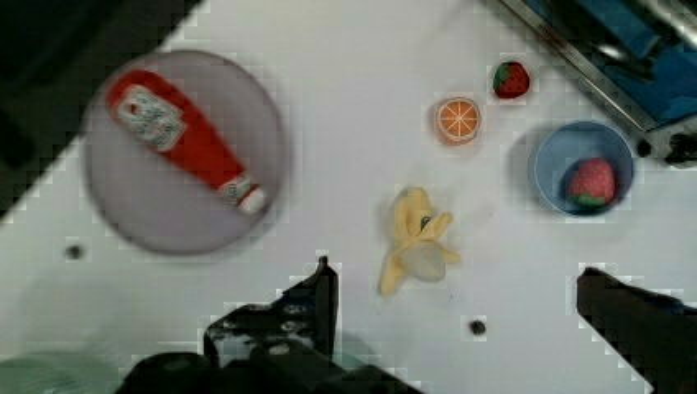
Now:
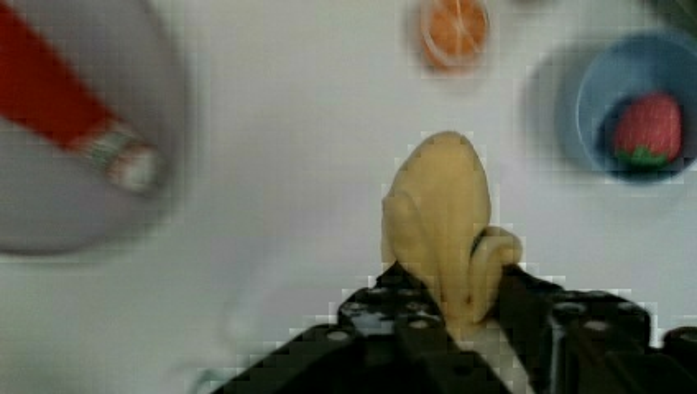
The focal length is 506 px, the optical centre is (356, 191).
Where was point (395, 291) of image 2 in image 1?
on the gripper
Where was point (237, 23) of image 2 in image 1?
[239, 39]
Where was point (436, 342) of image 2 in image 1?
on the gripper
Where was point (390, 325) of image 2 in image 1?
on the gripper
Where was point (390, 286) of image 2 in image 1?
on the gripper
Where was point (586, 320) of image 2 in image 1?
on the gripper
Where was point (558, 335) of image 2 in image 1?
on the gripper
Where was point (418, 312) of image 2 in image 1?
on the gripper
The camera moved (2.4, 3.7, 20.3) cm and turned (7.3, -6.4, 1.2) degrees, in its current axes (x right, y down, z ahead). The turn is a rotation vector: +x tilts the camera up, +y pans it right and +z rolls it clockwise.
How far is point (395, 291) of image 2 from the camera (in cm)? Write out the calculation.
Match in image 1: it moves with the camera, so can't triangulate
Depth by eye ≈ 13.6 cm
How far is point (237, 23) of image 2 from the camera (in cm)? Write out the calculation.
Match in image 1: (239, 39)
Lens distortion: small
Without the rotation = (239, 39) rotated by (-7.3, 6.4, -1.2) degrees = (297, 111)
Disparity in y = 111 - 23 = 88 px
Pixels from centre = 111 - 191 = -80 px
Depth = (focal length * move down - pixels from centre * move ahead) / disparity = (506 * 3.7 - (-80) * 20.3) / 88 = (1872.2 - (-1624)) / 88 = 3496.2 / 88 = 39.7 cm
